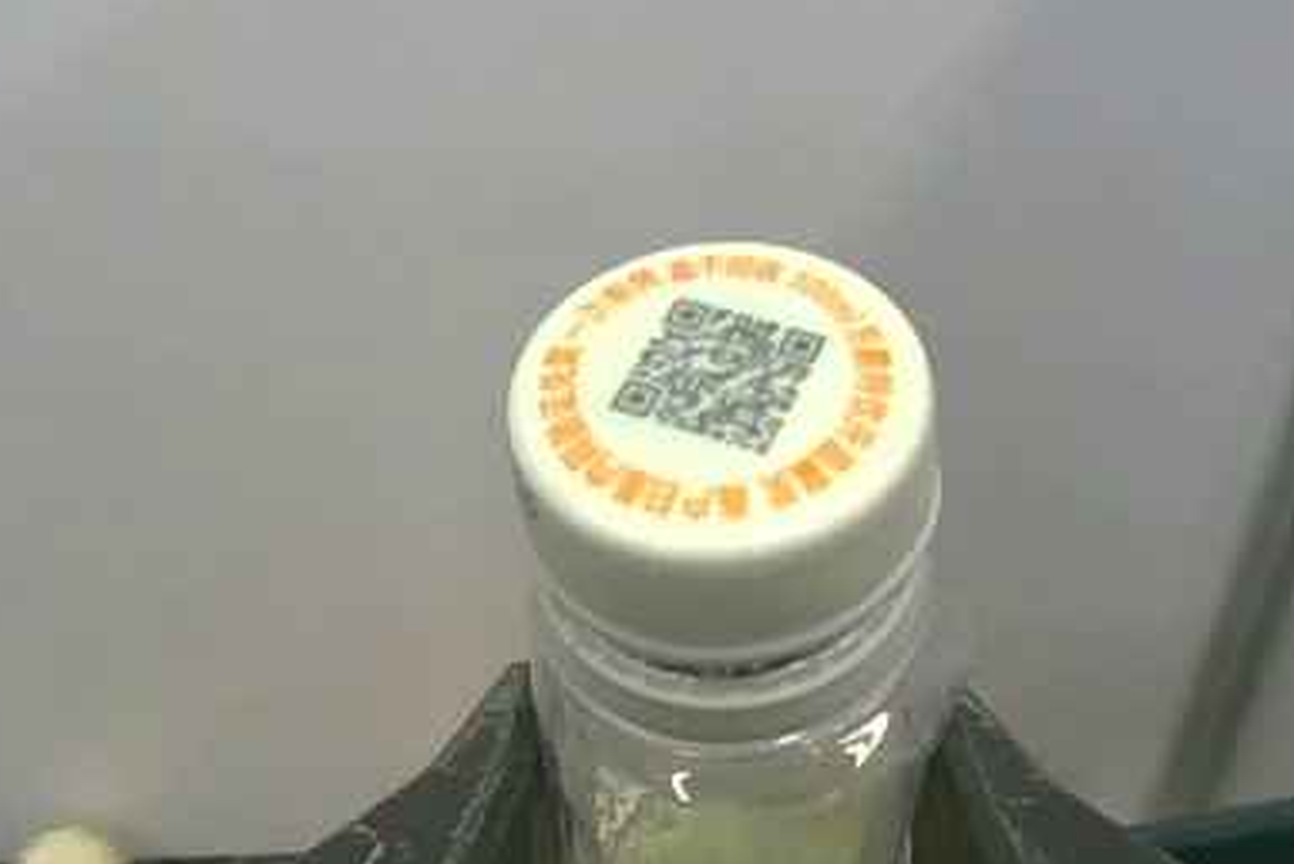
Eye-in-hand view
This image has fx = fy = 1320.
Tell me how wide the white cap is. ~30 millimetres
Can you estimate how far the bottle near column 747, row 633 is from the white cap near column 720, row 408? ~17 millimetres
